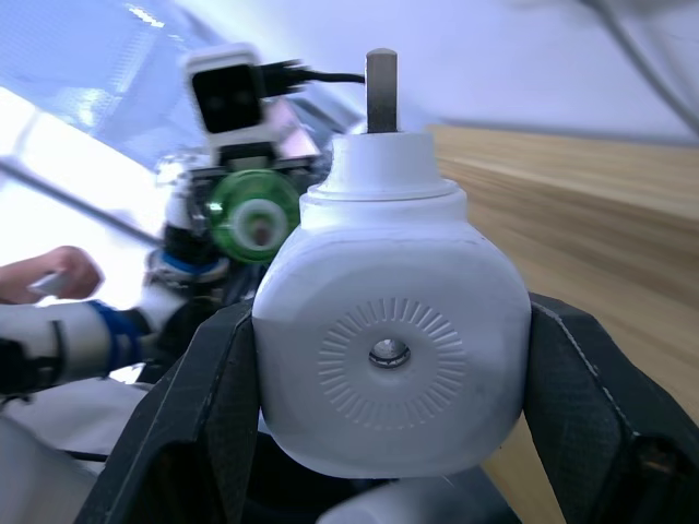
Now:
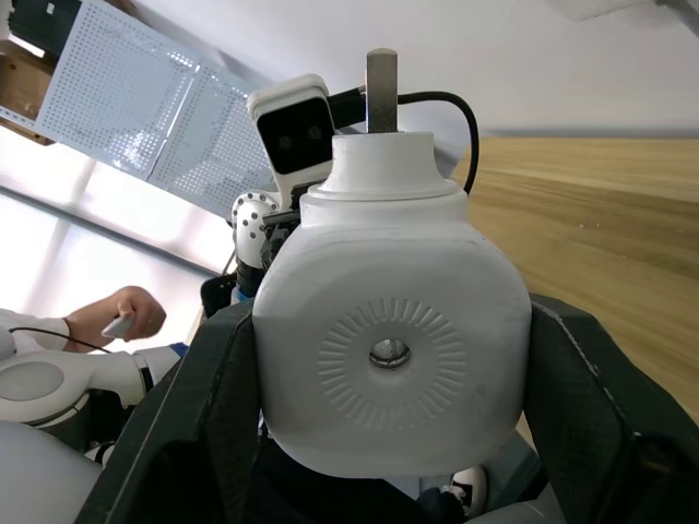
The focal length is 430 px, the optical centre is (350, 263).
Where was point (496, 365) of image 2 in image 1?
moved
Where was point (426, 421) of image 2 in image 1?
moved
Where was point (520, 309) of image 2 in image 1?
on the gripper
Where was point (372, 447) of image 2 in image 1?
moved
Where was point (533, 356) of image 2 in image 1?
on the gripper
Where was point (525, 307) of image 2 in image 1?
on the gripper
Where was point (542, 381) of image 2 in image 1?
on the gripper
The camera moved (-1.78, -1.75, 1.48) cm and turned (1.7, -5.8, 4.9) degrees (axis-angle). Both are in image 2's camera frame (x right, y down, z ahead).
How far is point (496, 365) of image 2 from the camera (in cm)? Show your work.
In image 1: it moved, so can't triangulate
Depth ≈ 8.4 cm
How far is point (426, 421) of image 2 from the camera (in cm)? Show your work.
In image 1: it moved, so can't triangulate
Depth ≈ 8.8 cm
